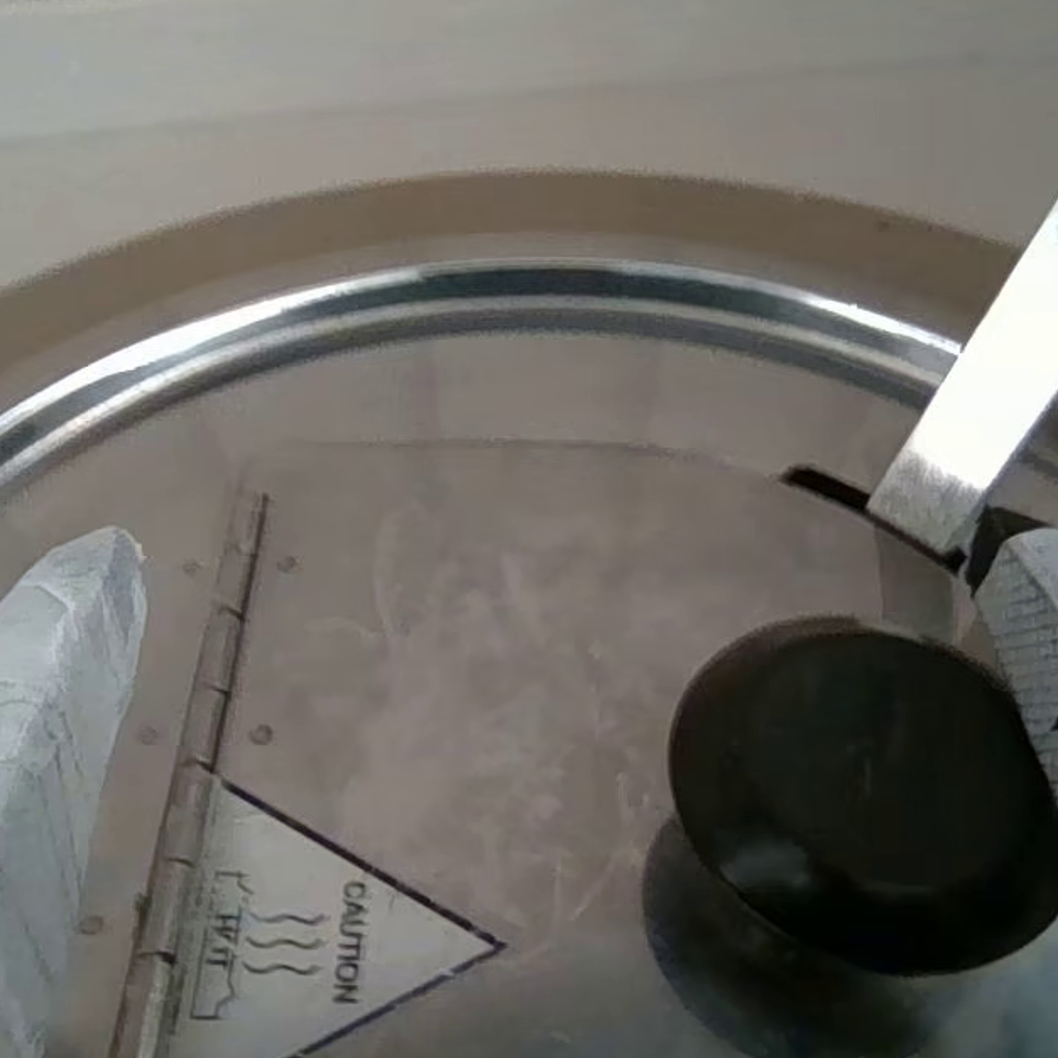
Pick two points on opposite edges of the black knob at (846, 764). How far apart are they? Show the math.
Physical size ≈ 4.1 cm
Edges: (784, 622), (938, 974)
Apparent size = √((938 − 784)² + (974 − 622)²) = 384 px
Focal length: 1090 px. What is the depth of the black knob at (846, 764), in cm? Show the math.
Depth = focal length × physical size / apparent size = 1090 × 4.1 / 384 = 11.6 cm
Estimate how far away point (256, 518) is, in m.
0.17
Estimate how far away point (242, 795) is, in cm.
14.1
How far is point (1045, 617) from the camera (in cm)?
10.6
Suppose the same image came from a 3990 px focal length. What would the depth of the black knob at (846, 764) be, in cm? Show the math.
Depth = focal length × physical size / apparent size = 3990 × 4.1 / 384 = 42.6 cm
